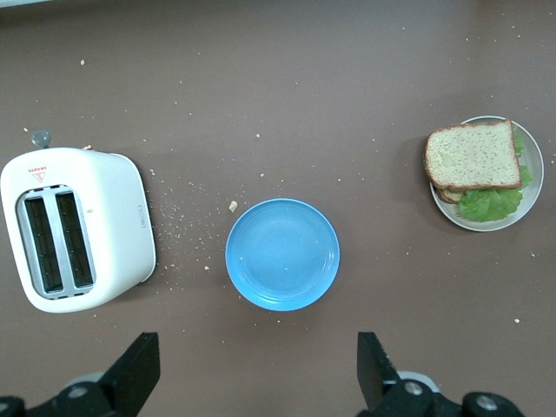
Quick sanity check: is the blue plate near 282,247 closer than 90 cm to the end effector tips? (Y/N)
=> Y
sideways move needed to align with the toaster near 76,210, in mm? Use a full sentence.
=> Measured left/right from the fingertips, the toaster near 76,210 sits 269 mm left.
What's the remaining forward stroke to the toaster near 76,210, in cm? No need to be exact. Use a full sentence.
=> In the gripper's forward direction, the gap from the tips to the toaster near 76,210 measures 29 cm.
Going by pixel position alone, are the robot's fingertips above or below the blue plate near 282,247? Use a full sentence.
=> In the shot, the robot's fingertips are below the blue plate near 282,247.
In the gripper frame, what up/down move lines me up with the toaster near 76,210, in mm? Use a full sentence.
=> In gripper coordinates, the vertical correction needed to align with the toaster near 76,210 is 39 mm up.
